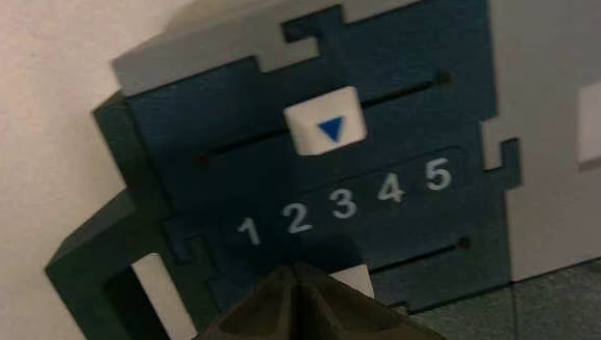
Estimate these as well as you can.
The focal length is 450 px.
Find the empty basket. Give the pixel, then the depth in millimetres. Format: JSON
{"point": null, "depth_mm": null}

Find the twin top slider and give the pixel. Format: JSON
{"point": [325, 122]}

